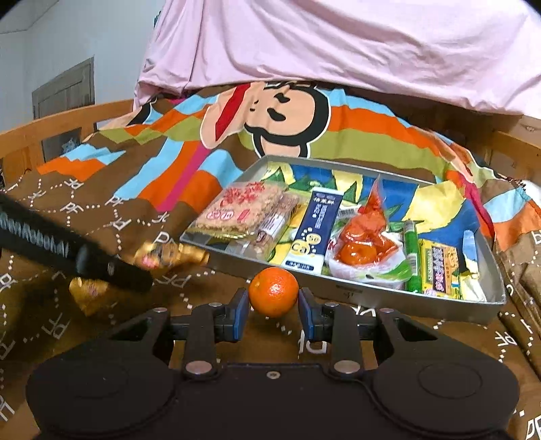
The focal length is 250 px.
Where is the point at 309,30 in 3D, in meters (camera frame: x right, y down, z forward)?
(0.104, -0.583, 0.547)

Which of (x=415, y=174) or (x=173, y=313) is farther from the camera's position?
(x=415, y=174)

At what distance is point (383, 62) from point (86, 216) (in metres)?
0.70

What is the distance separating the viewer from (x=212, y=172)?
37.0 centimetres

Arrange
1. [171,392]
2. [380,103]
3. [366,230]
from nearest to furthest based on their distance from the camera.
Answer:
1. [171,392]
2. [366,230]
3. [380,103]

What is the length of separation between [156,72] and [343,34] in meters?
0.57

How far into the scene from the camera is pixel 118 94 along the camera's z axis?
1002 mm

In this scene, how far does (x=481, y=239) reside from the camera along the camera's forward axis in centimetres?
23.9

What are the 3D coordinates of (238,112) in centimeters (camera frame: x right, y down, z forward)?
(-7.7, -26.6, 50.7)

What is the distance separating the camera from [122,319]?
0.17m

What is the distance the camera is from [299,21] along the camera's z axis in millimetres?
550

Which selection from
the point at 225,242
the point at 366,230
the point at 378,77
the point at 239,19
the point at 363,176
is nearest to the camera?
the point at 366,230

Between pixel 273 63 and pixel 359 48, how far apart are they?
0.785ft

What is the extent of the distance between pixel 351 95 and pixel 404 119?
0.16 m

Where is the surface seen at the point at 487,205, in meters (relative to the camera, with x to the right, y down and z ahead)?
(0.383, -0.051, 0.330)

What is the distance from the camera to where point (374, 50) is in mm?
480

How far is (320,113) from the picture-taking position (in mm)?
511

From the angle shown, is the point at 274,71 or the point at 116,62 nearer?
the point at 274,71

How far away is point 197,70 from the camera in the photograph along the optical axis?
693 millimetres

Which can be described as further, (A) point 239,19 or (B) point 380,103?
(A) point 239,19

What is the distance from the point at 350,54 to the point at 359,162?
345 mm

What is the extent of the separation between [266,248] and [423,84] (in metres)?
0.57

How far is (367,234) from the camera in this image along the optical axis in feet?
0.79
